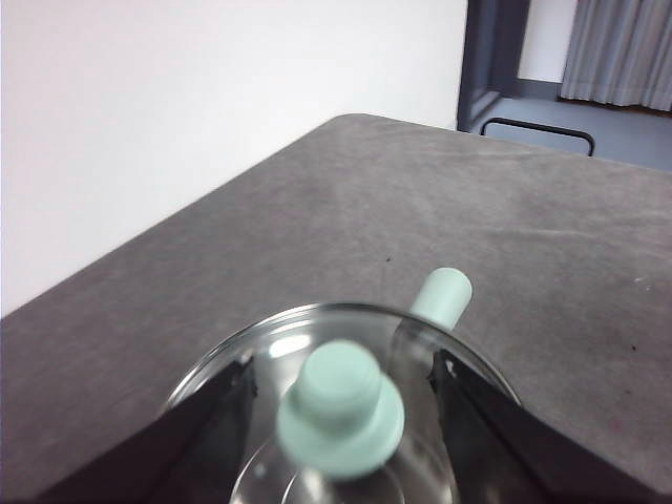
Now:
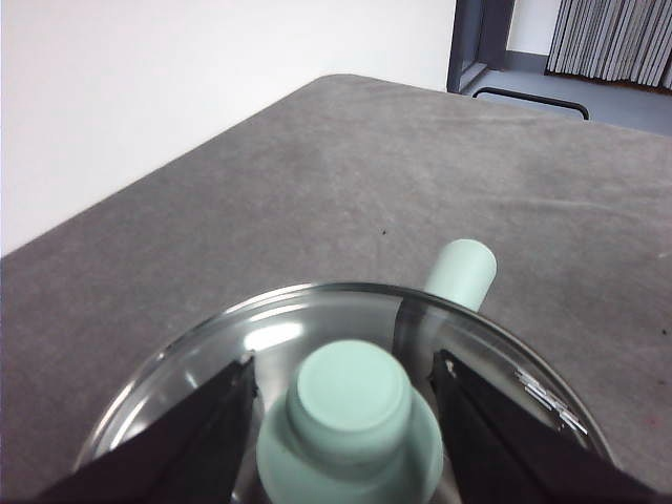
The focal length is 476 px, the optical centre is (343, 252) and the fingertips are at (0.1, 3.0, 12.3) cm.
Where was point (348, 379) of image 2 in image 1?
[341, 367]
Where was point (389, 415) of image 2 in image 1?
[364, 388]
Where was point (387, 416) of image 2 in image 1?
[363, 388]
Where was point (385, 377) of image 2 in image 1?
[362, 364]
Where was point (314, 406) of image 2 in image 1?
[318, 383]
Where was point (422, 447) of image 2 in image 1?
[389, 413]
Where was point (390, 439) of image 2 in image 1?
[365, 404]
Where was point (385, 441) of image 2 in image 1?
[362, 405]
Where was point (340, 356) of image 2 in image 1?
[336, 353]
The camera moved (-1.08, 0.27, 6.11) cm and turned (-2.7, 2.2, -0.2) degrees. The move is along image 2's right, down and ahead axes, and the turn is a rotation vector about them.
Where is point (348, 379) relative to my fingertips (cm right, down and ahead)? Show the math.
In image 1: (341, 367)
Lens distortion: small
Corrected for the turn = (341, 367) rotated by (2.7, -2.2, 0.2) degrees = (322, 344)
Parallax in y = 344 - 379 = -35 px
Pixels from centre = 344 - 252 = 92 px
Depth = (focal length * move down - pixels from centre * move ahead) / parallax = (476 * 0.27 - 92 * 6.11) / (-35) = (128.52 - 562.12) / (-35) = -433.6 / (-35) = 12.4 cm
Right of the camera = (x - centre x) * depth / focal length = (348 - 343) * 12.4 / 476 = 0.1 cm
Down from the camera = (y - centre y) * depth / focal length = (379 - 252) * 12.4 / 476 = 3.3 cm
Offset = (right, down, depth) - fingertips = (0.1, 3.3, 12.4) - (0.1, 3.0, 12.3) = (0.0, 0.3, 0.1) cm
Is that point where the fingertips would close? yes
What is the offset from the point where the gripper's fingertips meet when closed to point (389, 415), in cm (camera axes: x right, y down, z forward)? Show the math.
In image 1: (364, 388)
Lens distortion: small
Corrected for the turn = (364, 388) rotated by (2.7, -2.2, 0.2) degrees = (345, 364)
Parallax in y = 364 - 415 = -51 px
Pixels from centre = 364 - 252 = 112 px
Depth = (focal length * move down - pixels from centre * move ahead) / parallax = (476 * 0.27 - 112 * 6.11) / (-51) = (128.52 - 684.32) / (-51) = -555.8 / (-51) = 10.9 cm
Right of the camera = (x - centre x) * depth / focal length = (389 - 343) * 10.9 / 476 = 1.1 cm
Down from the camera = (y - centre y) * depth / focal length = (415 - 252) * 10.9 / 476 = 3.7 cm
Offset = (right, down, depth) - fingertips = (1.1, 3.7, 10.9) - (0.1, 3.0, 12.3) = (1.0, 0.7, -1.4) cm
Is that point where the fingertips would close? yes
